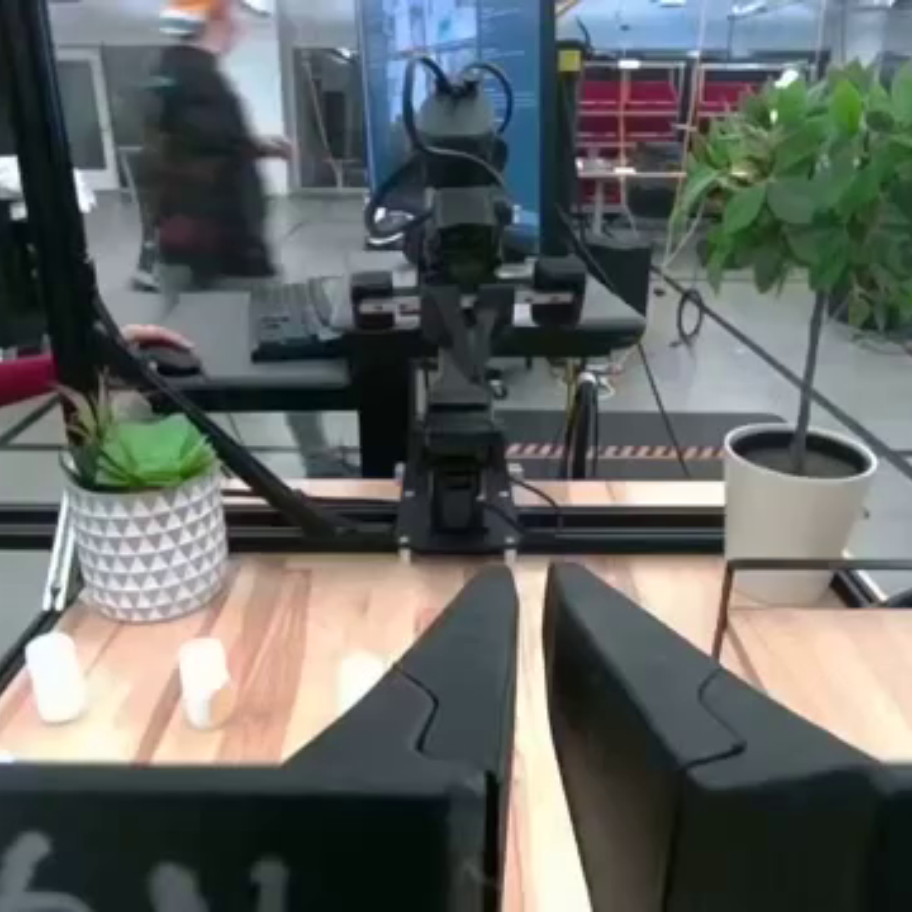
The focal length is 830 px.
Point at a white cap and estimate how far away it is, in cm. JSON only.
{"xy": [51, 649], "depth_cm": 66.4}
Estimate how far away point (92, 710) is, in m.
0.669
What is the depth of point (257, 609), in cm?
82.7
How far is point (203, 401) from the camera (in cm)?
135.8
